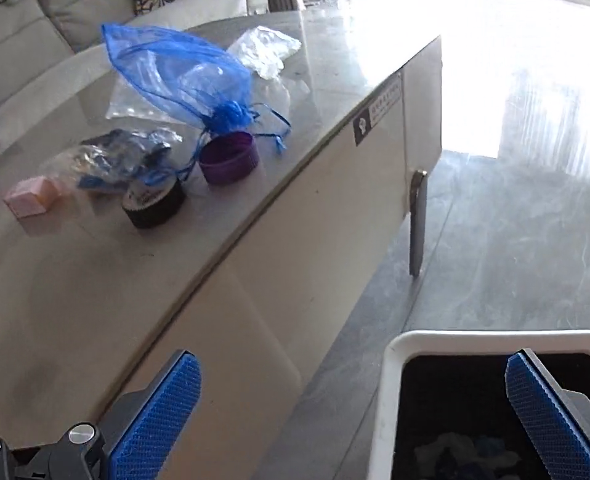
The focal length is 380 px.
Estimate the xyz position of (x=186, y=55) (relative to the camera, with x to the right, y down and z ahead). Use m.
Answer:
(-0.104, -0.166, 0.308)

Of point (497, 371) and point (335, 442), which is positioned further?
point (335, 442)

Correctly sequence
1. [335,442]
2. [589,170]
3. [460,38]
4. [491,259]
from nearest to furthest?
[335,442] → [491,259] → [589,170] → [460,38]

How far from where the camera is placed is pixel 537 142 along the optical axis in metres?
0.899

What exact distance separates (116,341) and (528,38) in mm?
2196

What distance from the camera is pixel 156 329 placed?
20.1 centimetres

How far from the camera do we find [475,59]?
54.41 inches

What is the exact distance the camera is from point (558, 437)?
0.206 ft

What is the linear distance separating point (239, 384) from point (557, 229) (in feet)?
2.403

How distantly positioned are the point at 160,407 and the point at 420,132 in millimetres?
512

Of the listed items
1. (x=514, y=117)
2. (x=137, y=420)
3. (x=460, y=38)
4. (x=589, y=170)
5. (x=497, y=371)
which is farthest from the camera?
(x=460, y=38)

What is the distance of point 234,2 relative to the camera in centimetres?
168.6

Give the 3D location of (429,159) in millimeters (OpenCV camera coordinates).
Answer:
(218, -134, 585)

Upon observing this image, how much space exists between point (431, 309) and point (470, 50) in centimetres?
141.8

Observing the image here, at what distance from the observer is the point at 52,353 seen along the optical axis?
202 millimetres

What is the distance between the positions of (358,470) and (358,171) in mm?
414

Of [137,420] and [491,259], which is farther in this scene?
[491,259]

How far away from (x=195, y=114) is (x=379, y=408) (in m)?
0.270

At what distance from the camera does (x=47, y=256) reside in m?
0.278

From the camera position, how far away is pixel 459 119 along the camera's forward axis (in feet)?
3.440

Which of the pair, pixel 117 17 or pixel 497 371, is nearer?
pixel 497 371

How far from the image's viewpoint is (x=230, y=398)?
278 millimetres

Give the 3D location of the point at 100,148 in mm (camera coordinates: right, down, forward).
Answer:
(-185, -85, 316)
